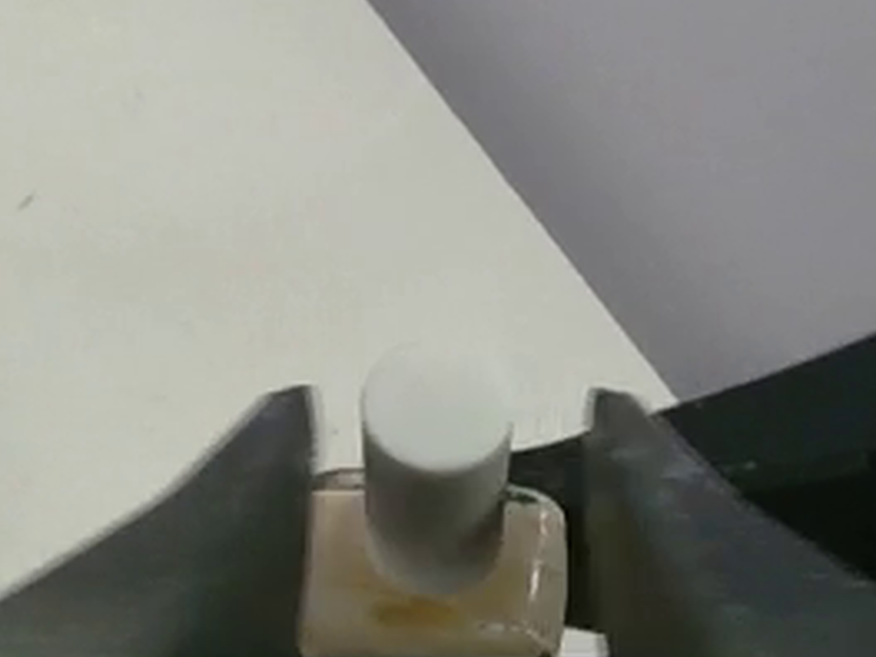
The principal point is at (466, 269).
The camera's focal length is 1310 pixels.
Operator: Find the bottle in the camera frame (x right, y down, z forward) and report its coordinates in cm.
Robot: -0.3, 3.2, 14.4
